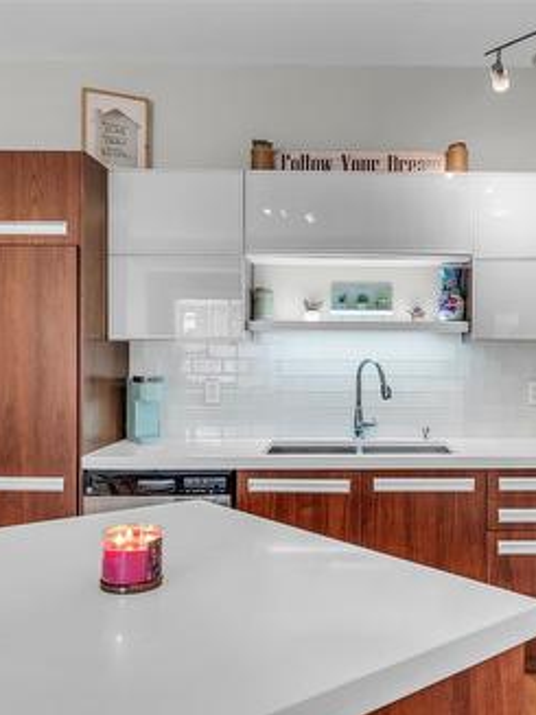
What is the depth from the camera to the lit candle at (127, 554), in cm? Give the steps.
Edges: (131, 524), (131, 593)
Actual size parallel to the image plane ≈ 11.9 cm
Size in pixels = 593 − 524 = 69 px
Focal length ≈ 700 px
Depth = focal length × actual size ÷ size in pixels = 700 × 11.9 ÷ 69 = 120.7 cm
